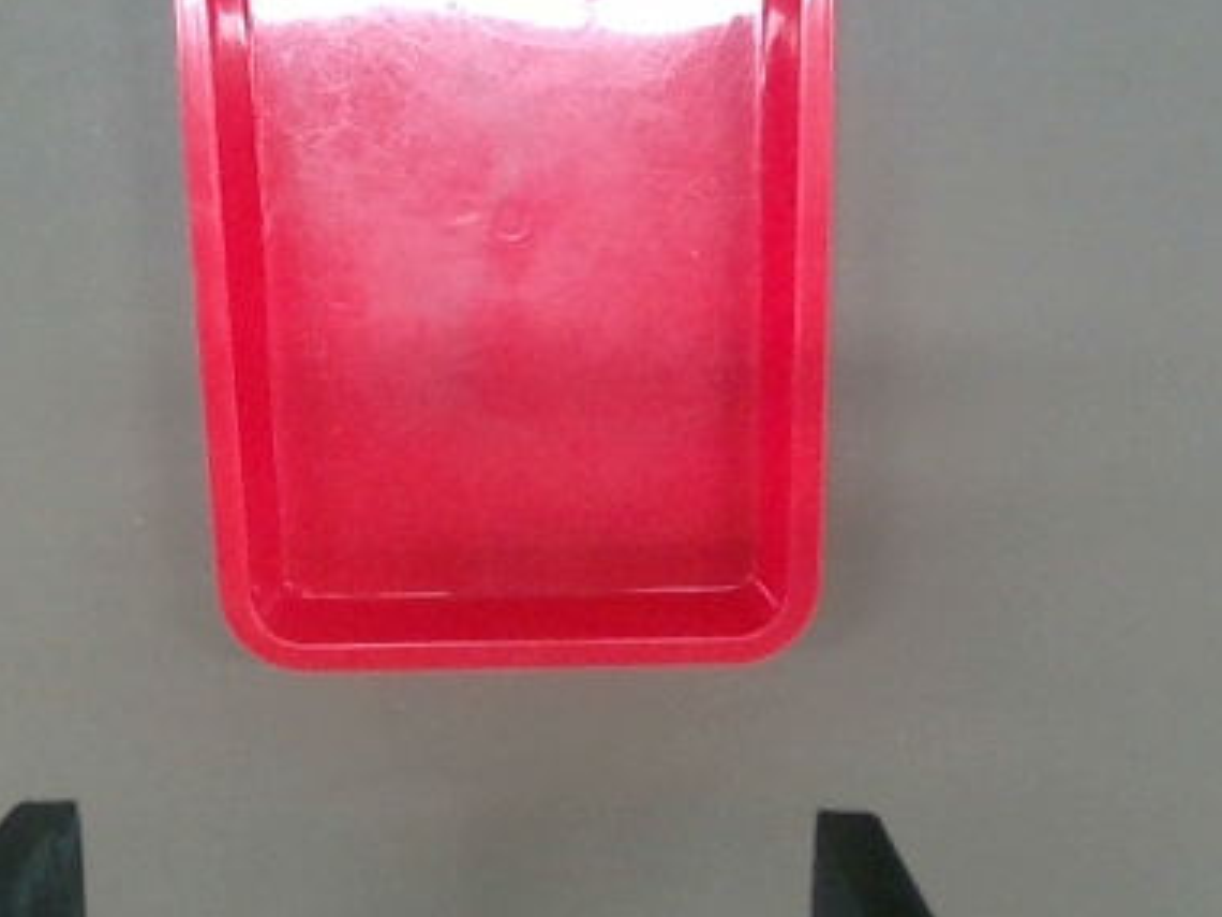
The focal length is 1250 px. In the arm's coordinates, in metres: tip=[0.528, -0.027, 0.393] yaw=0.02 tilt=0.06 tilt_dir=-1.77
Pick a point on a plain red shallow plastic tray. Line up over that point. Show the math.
Plain red shallow plastic tray: at (506, 30)
Spot straight below the gripper: (519, 365)
Gap right in the image ≈ -0.003 m
Gap up in the image ≈ 0.145 m
Image right, in the arm's axes = (cos(yaw), sin(yaw)) = (cos(0.02), sin(0.02)) = (1.000, 0.020)
Image up, in the arm's axes = (-sin(yaw), cos(yaw)) = (-0.020, 1.000)
Move = gap right × image right + gap up × image up = -0.003 × (1.000, 0.020) + 0.145 × (-0.020, 1.000) = (-0.006, 0.145) m
New position = tip + move = (0.528, -0.027) + (-0.006, 0.145) = (0.522, 0.118) m
Distance to move = √((-0.006)² + 0.145²) = 0.145 m
Already lined up (within 0.02 m)? 0.145 ≥ 0.02, so no
